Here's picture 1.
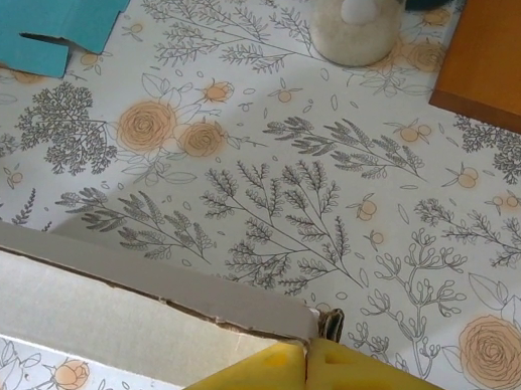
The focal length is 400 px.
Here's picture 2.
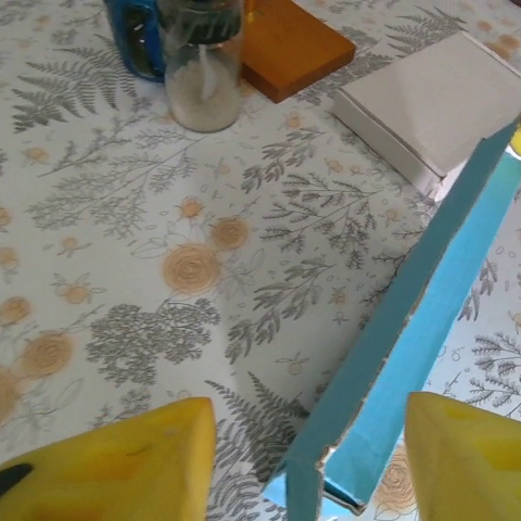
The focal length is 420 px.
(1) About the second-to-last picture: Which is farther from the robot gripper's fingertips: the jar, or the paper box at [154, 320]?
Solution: the jar
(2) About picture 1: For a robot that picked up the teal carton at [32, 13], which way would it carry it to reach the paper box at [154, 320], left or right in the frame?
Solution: right
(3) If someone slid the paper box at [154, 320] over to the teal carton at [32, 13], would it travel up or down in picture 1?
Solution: up
